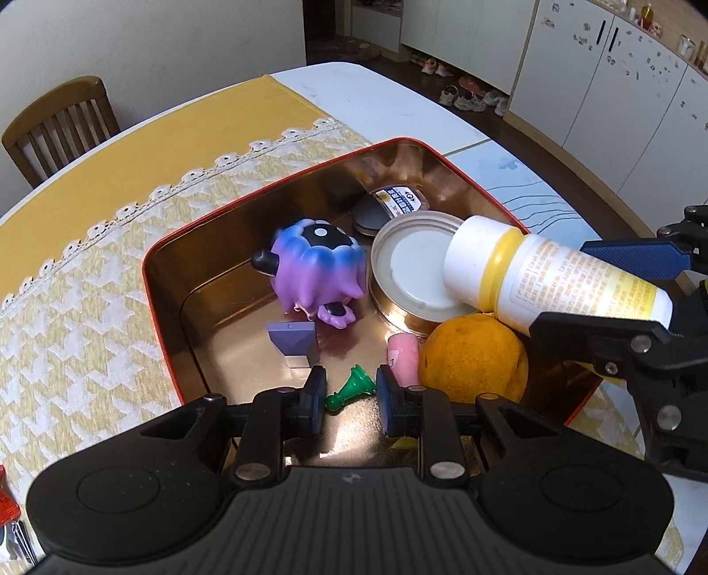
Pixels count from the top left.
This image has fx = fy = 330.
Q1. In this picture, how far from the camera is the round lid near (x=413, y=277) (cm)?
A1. about 18.0 centimetres

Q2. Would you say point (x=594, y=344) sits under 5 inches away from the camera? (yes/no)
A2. yes

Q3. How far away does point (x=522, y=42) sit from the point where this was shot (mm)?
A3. about 1202 millimetres

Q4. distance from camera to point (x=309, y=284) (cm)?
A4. about 15.3 centimetres

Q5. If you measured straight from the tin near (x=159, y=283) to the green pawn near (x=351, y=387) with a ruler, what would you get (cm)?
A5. about 11.5 centimetres

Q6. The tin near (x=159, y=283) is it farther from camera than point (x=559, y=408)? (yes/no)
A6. yes

